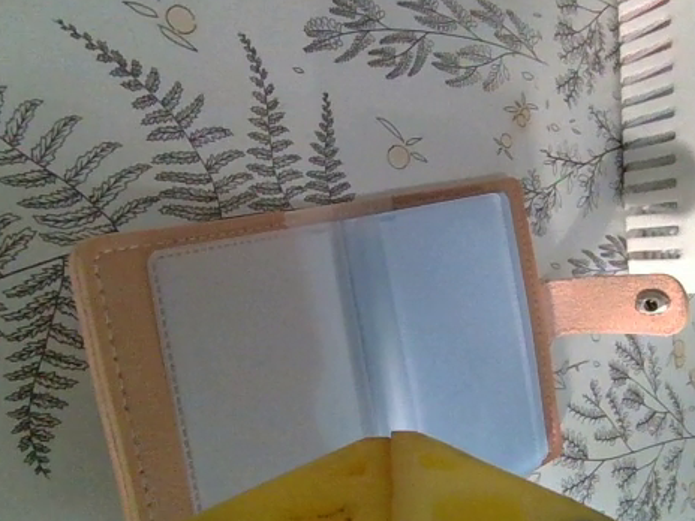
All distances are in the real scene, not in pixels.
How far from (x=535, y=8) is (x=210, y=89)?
0.472 ft

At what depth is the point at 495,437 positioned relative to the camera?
185 mm

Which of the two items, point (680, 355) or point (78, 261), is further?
point (680, 355)

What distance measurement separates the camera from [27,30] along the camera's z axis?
128mm

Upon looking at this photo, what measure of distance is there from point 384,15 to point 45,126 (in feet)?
0.346

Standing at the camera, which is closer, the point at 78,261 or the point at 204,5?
the point at 78,261

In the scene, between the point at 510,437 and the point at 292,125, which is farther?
the point at 510,437

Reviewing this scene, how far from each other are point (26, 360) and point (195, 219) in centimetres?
4.8

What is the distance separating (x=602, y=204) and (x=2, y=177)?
0.217 m

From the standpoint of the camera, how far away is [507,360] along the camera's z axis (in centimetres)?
19.1

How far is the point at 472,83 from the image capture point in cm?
20.3

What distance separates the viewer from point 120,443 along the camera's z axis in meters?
0.129

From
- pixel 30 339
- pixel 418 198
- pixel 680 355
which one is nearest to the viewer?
pixel 30 339

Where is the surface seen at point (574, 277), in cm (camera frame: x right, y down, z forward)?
(8.4, 0.6, 21.1)

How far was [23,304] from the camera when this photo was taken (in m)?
0.125

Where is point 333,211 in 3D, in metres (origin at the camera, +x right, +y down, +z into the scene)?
(-0.004, -0.014, 0.164)

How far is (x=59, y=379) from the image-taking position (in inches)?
5.05

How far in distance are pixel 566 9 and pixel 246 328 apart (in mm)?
192

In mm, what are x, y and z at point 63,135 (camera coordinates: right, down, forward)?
(-62, -28, 131)

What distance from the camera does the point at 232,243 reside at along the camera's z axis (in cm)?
14.3

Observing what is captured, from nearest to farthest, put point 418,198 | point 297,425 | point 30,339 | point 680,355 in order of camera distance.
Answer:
point 30,339, point 297,425, point 418,198, point 680,355

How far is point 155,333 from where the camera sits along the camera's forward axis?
0.433 feet

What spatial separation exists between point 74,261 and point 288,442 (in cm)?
6.6
